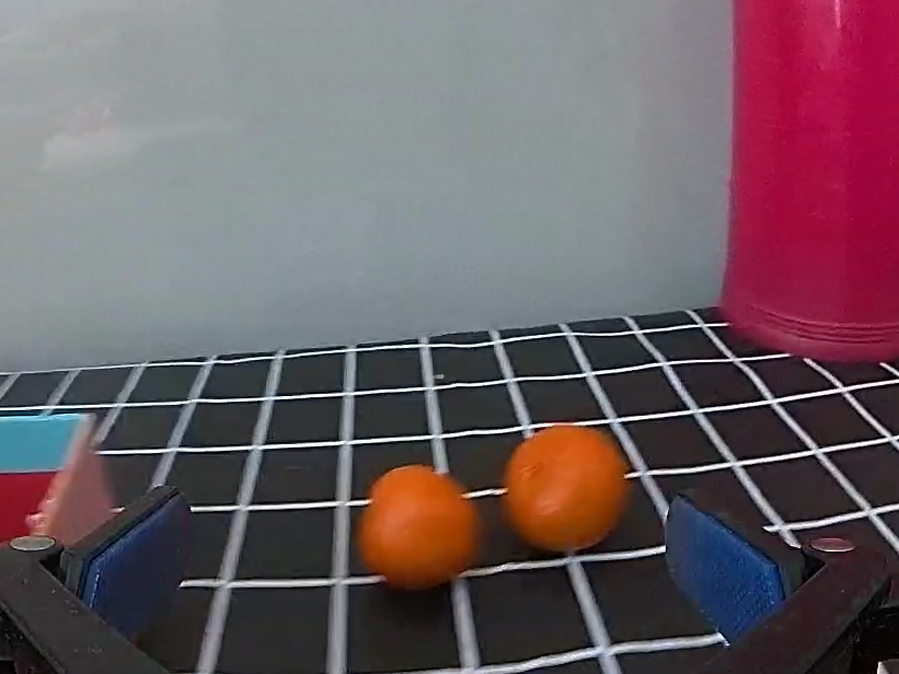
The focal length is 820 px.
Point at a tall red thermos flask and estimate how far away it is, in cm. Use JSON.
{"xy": [855, 62], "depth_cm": 35.1}
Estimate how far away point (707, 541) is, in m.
0.121
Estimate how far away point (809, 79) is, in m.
0.365
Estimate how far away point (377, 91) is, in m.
0.444
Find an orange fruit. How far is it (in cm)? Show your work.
Pixel: (563, 502)
Edge pixels: (557, 551), (574, 425)
Apparent size = √((574 − 557)² + (551 − 425)²) = 127 px
True size ≈ 4.2 cm
Depth = focal length × true size / apparent size = 820 × 4.2 / 127 = 27.1 cm
